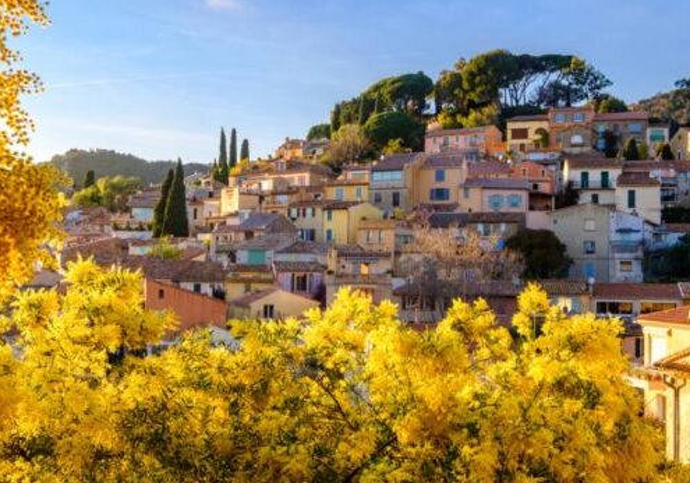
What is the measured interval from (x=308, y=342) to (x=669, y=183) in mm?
65600

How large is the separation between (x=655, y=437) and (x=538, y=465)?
2.40 metres

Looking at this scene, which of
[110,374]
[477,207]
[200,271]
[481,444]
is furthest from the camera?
[477,207]

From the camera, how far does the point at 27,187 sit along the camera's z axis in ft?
17.3

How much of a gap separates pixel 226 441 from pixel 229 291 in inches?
1633

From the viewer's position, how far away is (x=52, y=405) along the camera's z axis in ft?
29.7

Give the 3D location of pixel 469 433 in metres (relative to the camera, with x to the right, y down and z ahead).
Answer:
(1.42, 2.20, 8.99)

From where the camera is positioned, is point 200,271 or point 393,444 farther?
point 200,271

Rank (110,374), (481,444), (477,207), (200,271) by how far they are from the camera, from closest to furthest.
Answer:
(481,444)
(110,374)
(200,271)
(477,207)

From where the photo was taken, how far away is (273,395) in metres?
9.88

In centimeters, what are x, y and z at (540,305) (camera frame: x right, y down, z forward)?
(286, 93, 1153)

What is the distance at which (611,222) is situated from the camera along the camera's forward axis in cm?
5987

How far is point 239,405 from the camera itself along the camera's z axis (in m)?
9.86

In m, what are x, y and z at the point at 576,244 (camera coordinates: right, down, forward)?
(17.80, 0.26, 60.64)

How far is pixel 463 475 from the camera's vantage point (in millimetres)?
8467

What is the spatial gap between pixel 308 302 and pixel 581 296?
16.6 m

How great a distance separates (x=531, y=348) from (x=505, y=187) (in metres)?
56.6

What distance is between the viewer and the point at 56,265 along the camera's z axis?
6.03 meters

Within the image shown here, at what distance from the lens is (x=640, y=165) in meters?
71.6

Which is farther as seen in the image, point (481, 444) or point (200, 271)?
point (200, 271)

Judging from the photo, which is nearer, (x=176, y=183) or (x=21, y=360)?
(x=21, y=360)

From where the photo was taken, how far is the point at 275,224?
63.9 metres

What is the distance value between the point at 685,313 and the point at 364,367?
1839cm
